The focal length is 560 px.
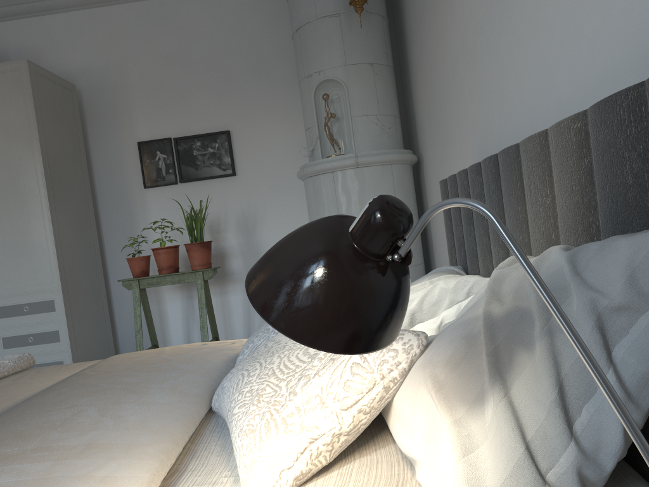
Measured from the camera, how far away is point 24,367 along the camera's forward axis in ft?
6.87

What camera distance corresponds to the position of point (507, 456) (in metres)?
0.65

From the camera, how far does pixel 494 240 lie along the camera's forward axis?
1500 mm

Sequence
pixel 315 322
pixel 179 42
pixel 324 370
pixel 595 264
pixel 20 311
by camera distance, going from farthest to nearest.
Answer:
pixel 179 42, pixel 20 311, pixel 324 370, pixel 595 264, pixel 315 322

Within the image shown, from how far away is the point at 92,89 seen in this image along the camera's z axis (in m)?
4.12

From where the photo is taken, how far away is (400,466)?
0.88m

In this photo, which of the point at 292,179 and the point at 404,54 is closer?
the point at 404,54

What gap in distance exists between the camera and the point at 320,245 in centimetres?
48

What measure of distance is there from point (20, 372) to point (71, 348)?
144 cm

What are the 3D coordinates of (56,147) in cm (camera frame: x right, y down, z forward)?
(-172, -68, 361)

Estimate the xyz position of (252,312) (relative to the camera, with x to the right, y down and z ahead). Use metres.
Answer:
(-0.53, 0.44, 4.15)

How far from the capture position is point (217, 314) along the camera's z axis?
417 centimetres

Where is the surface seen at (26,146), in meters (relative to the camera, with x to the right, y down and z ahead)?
(-1.81, -0.65, 3.41)

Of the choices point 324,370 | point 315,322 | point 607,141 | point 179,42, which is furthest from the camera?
point 179,42

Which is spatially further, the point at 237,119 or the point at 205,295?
the point at 237,119

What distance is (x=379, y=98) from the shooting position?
3396mm

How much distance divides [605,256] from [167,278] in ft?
10.7

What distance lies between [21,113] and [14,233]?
0.73m

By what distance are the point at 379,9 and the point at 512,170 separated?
254 cm

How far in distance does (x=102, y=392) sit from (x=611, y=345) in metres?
1.06

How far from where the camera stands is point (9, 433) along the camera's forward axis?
1089mm

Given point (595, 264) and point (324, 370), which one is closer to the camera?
point (595, 264)

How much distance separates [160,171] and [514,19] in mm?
3067
